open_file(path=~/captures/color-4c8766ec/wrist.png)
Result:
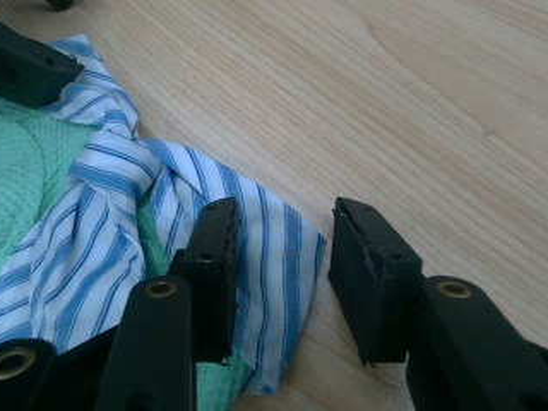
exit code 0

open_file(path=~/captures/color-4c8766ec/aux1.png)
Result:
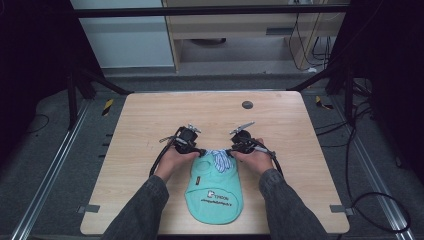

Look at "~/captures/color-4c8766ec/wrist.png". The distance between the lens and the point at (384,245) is 74 millimetres.
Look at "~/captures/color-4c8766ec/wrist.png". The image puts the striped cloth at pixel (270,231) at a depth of 92 millimetres.
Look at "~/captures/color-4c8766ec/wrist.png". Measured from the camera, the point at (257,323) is 97 millimetres away.
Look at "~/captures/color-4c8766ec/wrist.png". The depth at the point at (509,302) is 106 millimetres.
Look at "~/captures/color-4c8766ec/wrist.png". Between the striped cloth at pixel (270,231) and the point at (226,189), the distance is 16 millimetres.
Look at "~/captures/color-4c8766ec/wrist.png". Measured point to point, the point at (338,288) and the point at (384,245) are 27 millimetres apart.
